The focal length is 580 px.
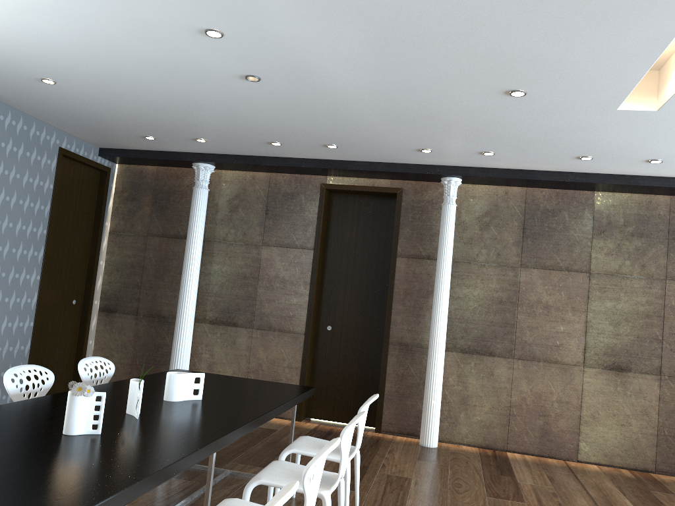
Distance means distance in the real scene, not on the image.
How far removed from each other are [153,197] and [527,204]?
455 cm

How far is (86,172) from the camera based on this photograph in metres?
7.08

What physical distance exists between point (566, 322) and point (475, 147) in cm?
224

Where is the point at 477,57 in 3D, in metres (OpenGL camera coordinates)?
(0.86, 1.20, -3.58)

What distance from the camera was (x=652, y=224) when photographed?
20.5 feet

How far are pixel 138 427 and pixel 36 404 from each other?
681 millimetres

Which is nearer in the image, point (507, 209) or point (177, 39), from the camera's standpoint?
point (177, 39)

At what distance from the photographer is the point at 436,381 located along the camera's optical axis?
621 centimetres

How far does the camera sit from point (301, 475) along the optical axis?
329cm

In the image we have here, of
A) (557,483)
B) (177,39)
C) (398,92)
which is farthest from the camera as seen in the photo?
(557,483)

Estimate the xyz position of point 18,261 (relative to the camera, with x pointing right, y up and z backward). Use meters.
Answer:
(-3.27, -0.09, -5.99)

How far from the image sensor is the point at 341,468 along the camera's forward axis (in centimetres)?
315

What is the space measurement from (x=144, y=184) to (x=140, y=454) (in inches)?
221

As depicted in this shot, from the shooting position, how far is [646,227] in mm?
6240

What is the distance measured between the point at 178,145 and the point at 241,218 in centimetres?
115

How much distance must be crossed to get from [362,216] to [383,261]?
62 cm

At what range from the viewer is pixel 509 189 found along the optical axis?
6561 mm

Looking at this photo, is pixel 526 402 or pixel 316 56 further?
pixel 526 402

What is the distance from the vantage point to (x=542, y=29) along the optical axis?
3.16 metres

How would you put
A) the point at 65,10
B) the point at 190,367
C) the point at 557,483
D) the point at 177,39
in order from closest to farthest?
the point at 65,10
the point at 177,39
the point at 557,483
the point at 190,367

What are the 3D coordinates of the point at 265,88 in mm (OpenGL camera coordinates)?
(-555, 1265, -4496)

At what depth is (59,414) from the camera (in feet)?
9.60

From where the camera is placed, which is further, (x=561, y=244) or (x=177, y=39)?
(x=561, y=244)
